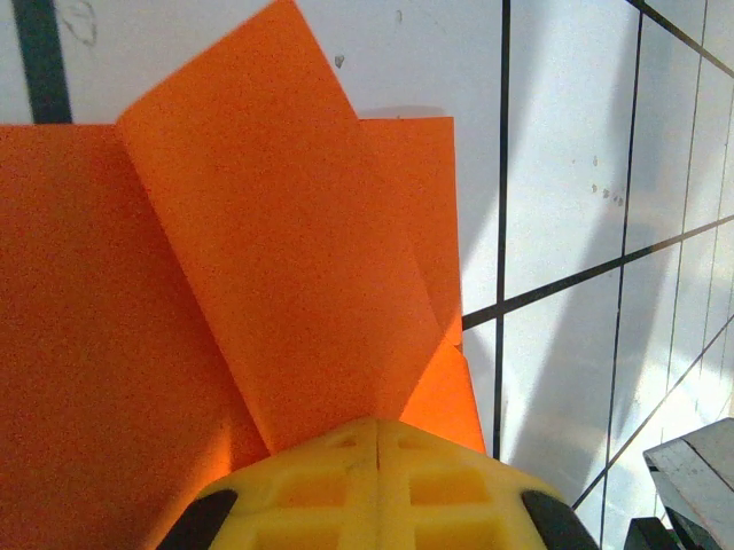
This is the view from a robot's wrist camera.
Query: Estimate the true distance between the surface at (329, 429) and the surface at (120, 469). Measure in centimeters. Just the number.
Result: 3
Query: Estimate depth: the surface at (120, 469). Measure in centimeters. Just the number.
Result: 6
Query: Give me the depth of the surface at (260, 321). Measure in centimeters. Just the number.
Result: 7
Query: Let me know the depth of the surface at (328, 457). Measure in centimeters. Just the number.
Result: 7
